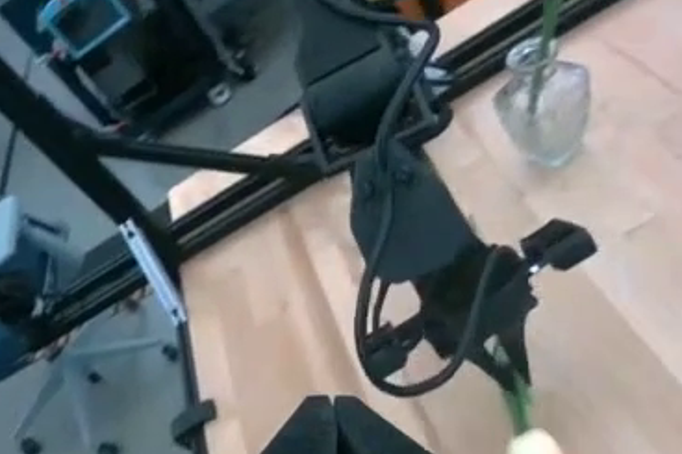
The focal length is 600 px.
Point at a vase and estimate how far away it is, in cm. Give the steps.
Position in the image: (542, 99)
Endpoints: (526, 156), (557, 59)
Size in the image = √((557 - 526)² + (156 - 59)²) = 102 px
Real size ≈ 10.1 cm
Distance = focal length × real size / size in the image = 600 × 10.1 / 102 = 59.4 cm
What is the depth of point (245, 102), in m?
2.729
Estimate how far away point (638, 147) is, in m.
0.595
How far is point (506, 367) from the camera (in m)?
0.458
